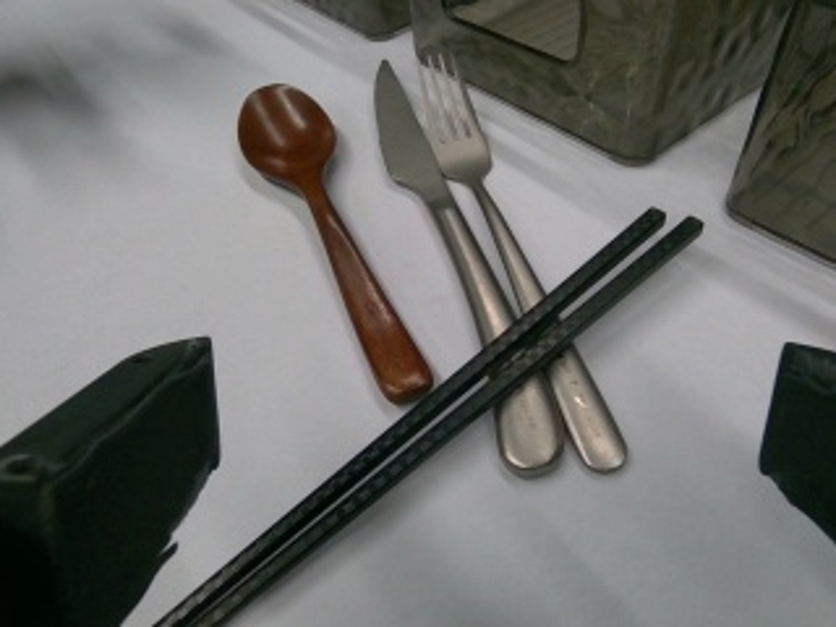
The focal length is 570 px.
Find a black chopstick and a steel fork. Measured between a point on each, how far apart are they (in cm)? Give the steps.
Black chopstick: at (534, 343), depth ≈ 16.9 cm
Steel fork: at (463, 155), depth ≈ 24.0 cm
Difference in the image plane ≈ 7.7 cm
Depth difference = 24.0 − 16.9 = 7.1 cm
Straight-line distance = √(difference in the image plane² + depth difference²) = √(7.7² + 7.1²) = 10.5 cm
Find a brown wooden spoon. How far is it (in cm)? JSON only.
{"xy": [286, 131], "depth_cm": 24.2}
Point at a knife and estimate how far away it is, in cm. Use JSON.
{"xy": [529, 424], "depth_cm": 15.4}
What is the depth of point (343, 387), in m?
0.17
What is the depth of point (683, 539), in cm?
13.2
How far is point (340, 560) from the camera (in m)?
0.14
